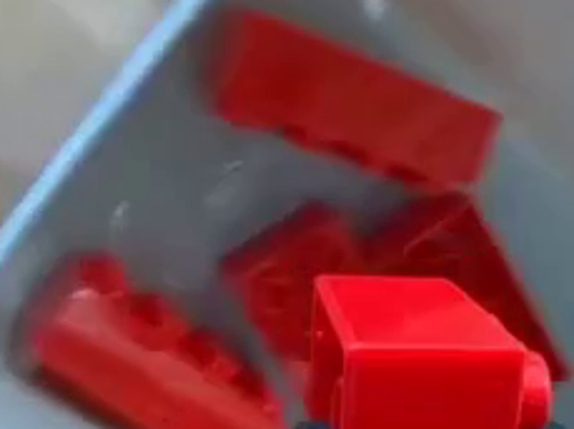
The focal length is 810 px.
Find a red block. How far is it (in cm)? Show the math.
Pixel: (304, 86)
Edge pixels: (221, 58), (487, 155)
Apparent size = √((487 - 221)² + (155 - 58)²) = 283 px
Actual size ≈ 6.7 cm
Distance = focal length × actual size / apparent size = 810 × 6.7 / 283 = 19.2 cm
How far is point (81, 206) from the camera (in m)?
0.203
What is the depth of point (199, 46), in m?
0.199
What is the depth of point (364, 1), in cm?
20.3
